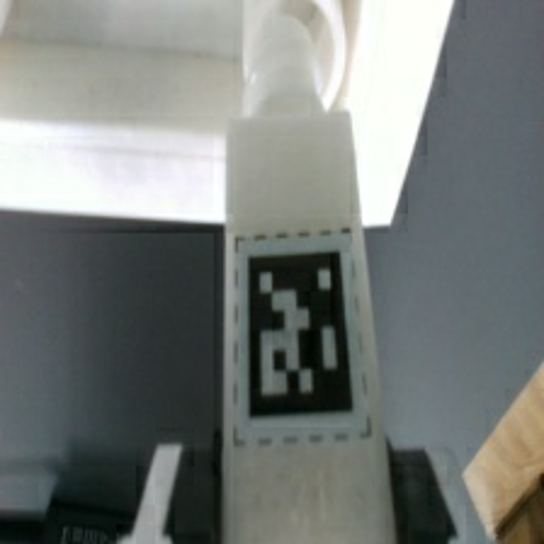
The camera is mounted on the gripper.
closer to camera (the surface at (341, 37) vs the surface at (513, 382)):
the surface at (341, 37)
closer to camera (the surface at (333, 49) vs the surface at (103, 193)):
the surface at (333, 49)
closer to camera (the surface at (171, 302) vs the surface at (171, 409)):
the surface at (171, 302)
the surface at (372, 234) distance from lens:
21.1 cm
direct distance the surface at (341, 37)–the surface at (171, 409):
23.3 cm
